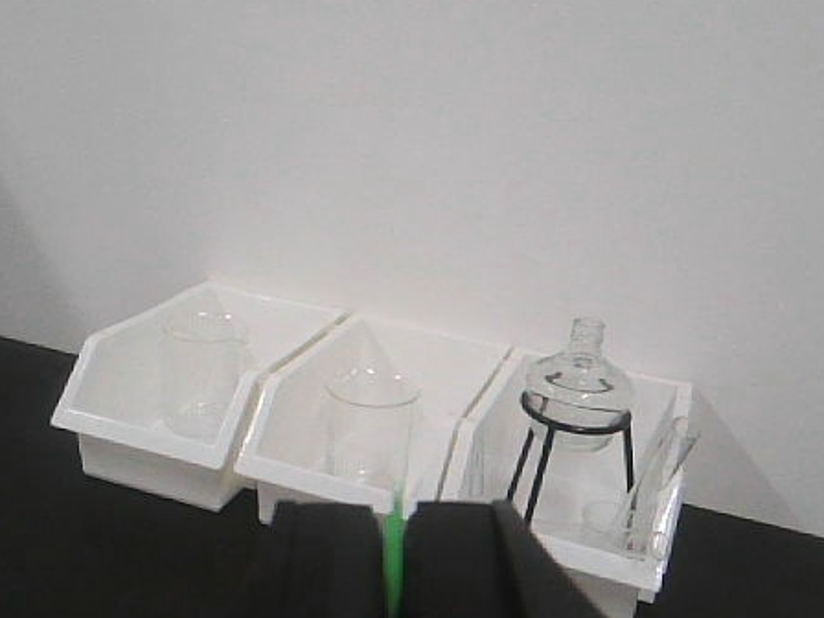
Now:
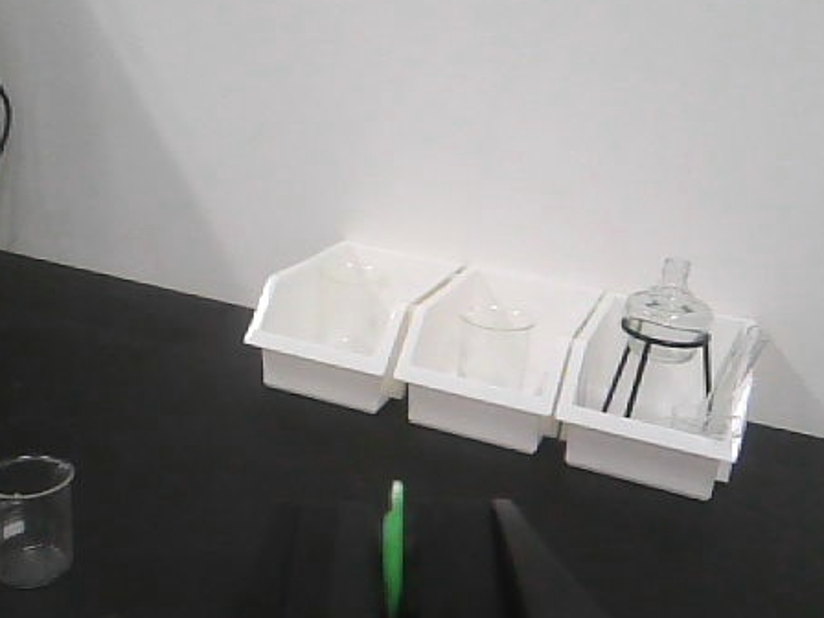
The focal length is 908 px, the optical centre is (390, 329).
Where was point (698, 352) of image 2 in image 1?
[616, 437]
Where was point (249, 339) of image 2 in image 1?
[56, 420]
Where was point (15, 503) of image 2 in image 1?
out of view
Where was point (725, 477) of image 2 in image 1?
[650, 597]
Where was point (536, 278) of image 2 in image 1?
[431, 330]
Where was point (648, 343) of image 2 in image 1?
[552, 428]
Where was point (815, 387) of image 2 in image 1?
[764, 465]
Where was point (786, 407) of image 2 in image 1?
[729, 487]
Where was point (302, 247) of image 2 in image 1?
[157, 289]
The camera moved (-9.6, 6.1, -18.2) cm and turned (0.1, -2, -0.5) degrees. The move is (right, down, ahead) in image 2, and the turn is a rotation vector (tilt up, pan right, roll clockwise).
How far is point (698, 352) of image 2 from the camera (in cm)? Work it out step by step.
Match in image 1: (616, 437)
Lens distortion: small
Without the rotation = (616, 437) rotated by (-0.1, 2, 0.5) degrees = (649, 442)
Shift in y = 442 - 352 = 90 px
Pixels from centre = 442 - 329 = 113 px
Depth = (focal length · move down - pixels from centre · move ahead) / shift = (908 · 6.1 - 113 · (-18.2)) / 90 = (5538.8 - (-2056.6)) / 90 = 7595.4 / 90 = 84.4 cm
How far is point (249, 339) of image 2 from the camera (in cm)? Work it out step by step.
Match in image 1: (56, 420)
Lens distortion: small
Without the rotation = (56, 420) rotated by (-0.1, 2, 0.5) degrees = (91, 418)
Shift in x = 91 - 249 = -158 px
Pixels from centre = 91 - 390 = -299 px
Depth = (focal length · move right - pixels from centre · move ahead) / shift = (908 · (-9.6) - (-299) · (-18.2)) / (-158) = (-8716.8 - 5441.8) / (-158) = -14158.6 / (-158) = 89.6 cm
